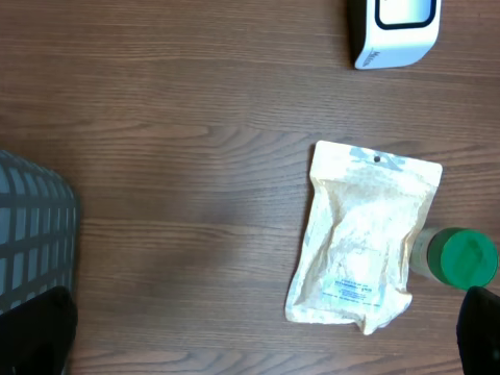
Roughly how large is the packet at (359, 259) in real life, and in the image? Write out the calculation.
Physical span ≈ 21.5 cm
Edges: (348, 322), (379, 152)
Span in the image = sqrt((379 - 348)^2 + (322 - 152)^2) = 173 px
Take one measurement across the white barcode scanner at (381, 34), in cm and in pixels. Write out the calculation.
Physical span ≈ 10.0 cm
Edges: (350, 34), (438, 34)
Span in the image = 438 - 350 = 88 px
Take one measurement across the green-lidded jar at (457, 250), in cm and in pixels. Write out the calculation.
Physical span ≈ 6.2 cm
Edges: (447, 283), (464, 228)
Span in the image = sqrt((464 - 447)^2 + (283 - 228)^2) = 58 px
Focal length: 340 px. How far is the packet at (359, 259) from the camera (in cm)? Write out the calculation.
Distance = focal length * physical span / span in the image = 340 * 21.5 / 173 = 42.3 cm
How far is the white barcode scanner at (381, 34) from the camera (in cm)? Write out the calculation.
Distance = focal length * physical span / span in the image = 340 * 10.0 / 88 = 38.6 cm
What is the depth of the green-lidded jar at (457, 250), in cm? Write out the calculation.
Distance = focal length * physical span / span in the image = 340 * 6.2 / 58 = 36.3 cm
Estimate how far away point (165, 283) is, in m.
0.421
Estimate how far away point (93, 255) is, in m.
0.416
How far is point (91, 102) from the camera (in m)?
0.423
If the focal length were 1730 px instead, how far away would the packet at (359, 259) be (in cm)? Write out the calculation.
Distance = focal length * physical span / span in the image = 1730 * 21.5 / 173 = 215.0 cm
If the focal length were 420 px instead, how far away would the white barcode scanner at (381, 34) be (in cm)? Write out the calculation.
Distance = focal length * physical span / span in the image = 420 * 10.0 / 88 = 47.7 cm
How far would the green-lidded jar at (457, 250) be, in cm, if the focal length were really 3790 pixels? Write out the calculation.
Distance = focal length * physical span / span in the image = 3790 * 6.2 / 58 = 405.1 cm
